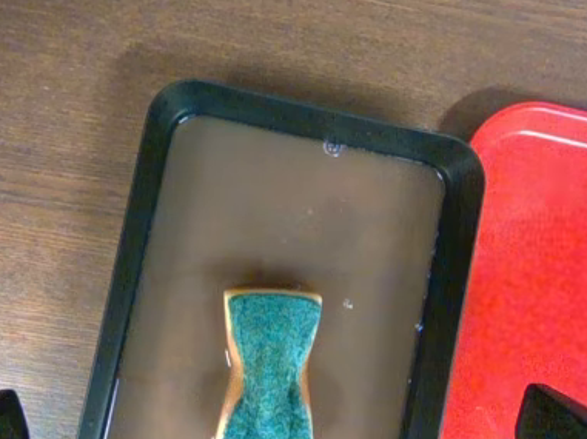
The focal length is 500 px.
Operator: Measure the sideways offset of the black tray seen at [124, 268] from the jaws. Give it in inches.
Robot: 3.2 left
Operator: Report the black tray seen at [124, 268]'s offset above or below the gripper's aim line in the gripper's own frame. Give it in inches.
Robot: 2.5 down
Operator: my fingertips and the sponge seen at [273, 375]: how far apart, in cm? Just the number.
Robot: 17.9
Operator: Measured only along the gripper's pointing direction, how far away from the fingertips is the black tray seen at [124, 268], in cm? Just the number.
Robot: 16.6
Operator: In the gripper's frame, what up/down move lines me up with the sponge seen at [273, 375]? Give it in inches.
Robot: 4.4 down
